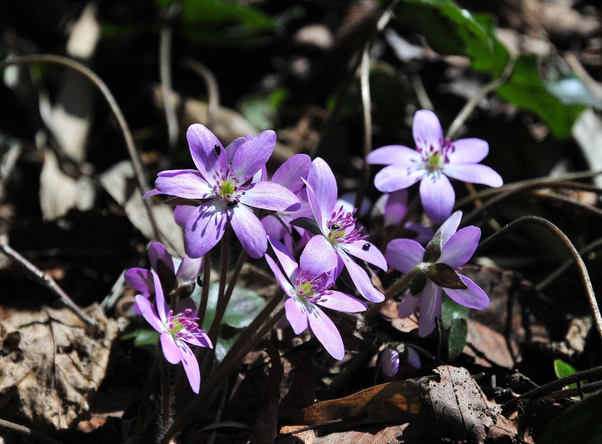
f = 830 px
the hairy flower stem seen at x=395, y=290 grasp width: 2 millimeters.
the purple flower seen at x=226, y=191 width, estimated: 23 millimeters.
